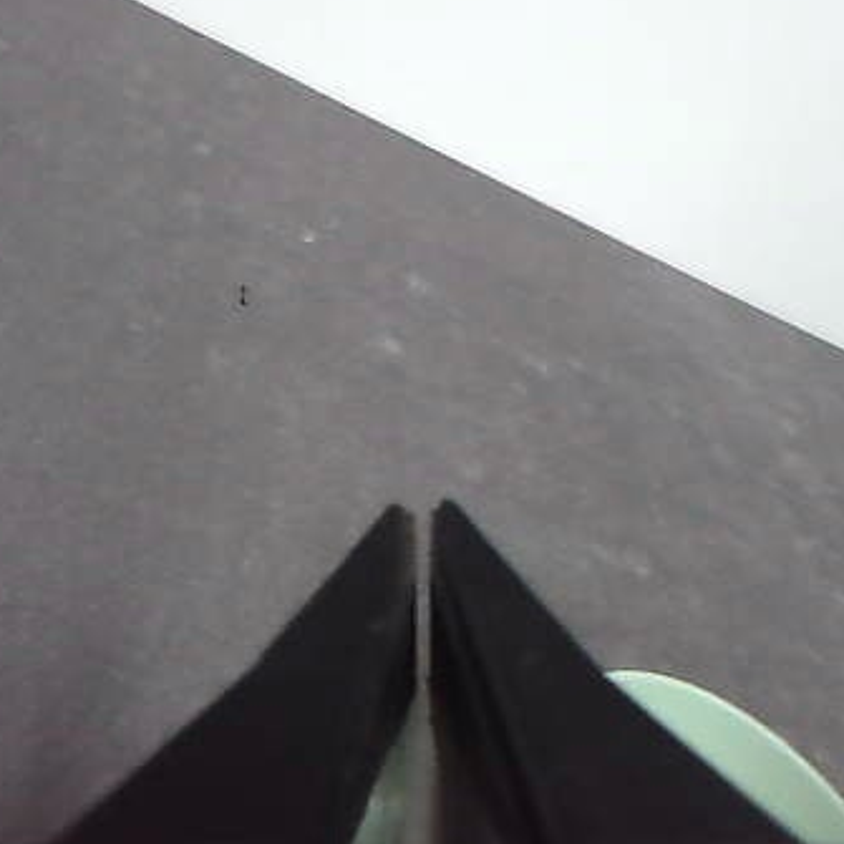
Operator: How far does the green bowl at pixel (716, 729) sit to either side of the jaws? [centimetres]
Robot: 9.0 cm right
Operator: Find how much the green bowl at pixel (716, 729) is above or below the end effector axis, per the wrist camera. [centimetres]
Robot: 19.1 cm down
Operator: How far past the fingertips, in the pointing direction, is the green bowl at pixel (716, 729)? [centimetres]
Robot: 18.1 cm
